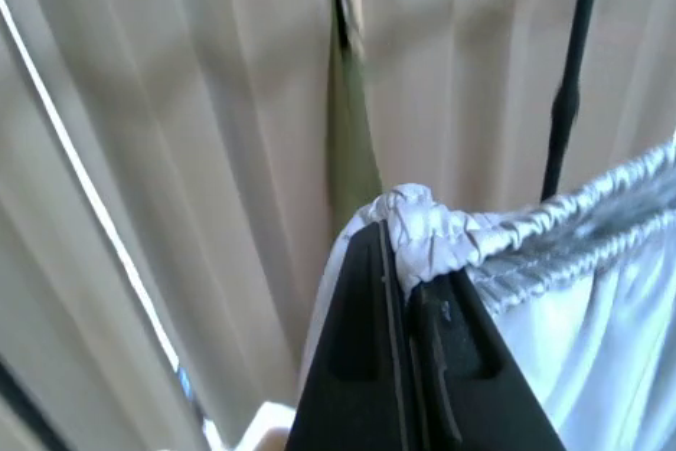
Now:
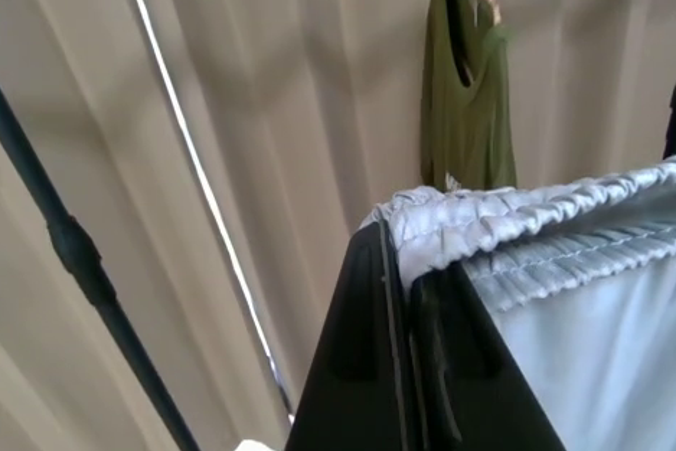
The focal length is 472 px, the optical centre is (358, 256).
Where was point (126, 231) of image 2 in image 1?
[3, 251]
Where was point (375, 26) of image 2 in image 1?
[270, 32]
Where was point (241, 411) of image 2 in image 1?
[149, 423]
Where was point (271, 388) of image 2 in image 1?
[182, 403]
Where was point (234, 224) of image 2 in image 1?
[130, 237]
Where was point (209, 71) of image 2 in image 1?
[90, 78]
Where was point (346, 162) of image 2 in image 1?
[249, 169]
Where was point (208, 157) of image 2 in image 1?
[95, 169]
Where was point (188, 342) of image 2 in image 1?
[87, 363]
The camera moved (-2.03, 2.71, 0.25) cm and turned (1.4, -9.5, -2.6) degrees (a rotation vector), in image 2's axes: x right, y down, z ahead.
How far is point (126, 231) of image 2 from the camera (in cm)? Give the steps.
Match in image 1: (3, 251)
Lens distortion: small
Corrected for the turn = (3, 251) rotated by (-1.4, 9.5, 2.6) degrees = (113, 250)
Disparity in y = 250 - 231 = 19 px
Pixels from centre = 250 - 256 = -6 px
Depth = (focal length * move down - pixels from centre * move ahead) / disparity = (472 * 2.71 - (-6) * 0.25) / 19 = (1279.12 - (-1.5)) / 19 = 1280.62 / 19 = 67.4 cm
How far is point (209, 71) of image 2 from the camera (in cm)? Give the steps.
Match in image 1: (90, 78)
Lens distortion: small
Corrected for the turn = (90, 78) rotated by (-1.4, 9.5, 2.6) degrees = (194, 94)
Disparity in y = 94 - 71 = 23 px
Pixels from centre = 94 - 256 = -162 px
Depth = (focal length * move down - pixels from centre * move ahead) / disparity = (472 * 2.71 - (-162) * 0.25) / 23 = (1279.12 - (-40.5)) / 23 = 1319.62 / 23 = 57.4 cm
